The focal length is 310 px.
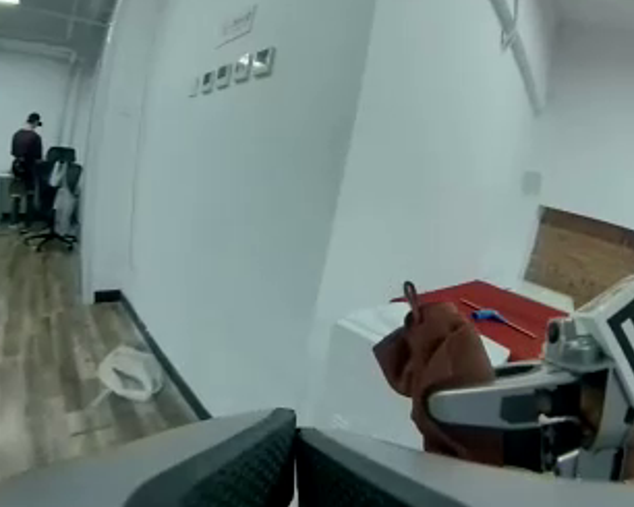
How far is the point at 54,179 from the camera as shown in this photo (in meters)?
2.640

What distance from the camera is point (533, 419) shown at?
169 mm

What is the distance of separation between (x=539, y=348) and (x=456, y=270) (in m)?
0.682

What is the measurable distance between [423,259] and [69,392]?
5.538 ft

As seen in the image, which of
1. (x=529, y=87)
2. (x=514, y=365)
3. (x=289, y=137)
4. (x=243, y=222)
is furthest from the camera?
(x=529, y=87)

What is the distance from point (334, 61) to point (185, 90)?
0.948 meters

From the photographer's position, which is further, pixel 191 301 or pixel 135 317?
pixel 135 317

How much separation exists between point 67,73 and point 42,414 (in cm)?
462.0

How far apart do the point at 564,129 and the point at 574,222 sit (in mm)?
779

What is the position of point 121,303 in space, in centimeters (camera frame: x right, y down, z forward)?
(-149.4, 36.5, 211.3)

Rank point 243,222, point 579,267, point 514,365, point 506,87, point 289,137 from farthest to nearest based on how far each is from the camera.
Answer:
point 579,267 > point 506,87 > point 243,222 > point 289,137 > point 514,365

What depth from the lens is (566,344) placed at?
20.2cm

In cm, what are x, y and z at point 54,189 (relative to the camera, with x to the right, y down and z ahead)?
(-279.2, -74.8, 271.7)

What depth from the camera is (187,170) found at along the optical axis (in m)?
1.299

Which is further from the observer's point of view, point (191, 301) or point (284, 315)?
point (191, 301)

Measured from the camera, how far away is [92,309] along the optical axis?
6.286ft

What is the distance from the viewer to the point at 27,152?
2.827 metres

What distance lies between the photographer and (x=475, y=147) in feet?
4.345

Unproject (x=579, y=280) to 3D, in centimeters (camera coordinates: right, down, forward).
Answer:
(223.9, 19.0, 226.7)

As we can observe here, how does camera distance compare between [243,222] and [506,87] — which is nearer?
[243,222]

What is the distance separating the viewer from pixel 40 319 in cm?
159.6

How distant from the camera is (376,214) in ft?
2.859

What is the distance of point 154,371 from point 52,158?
9.470 feet
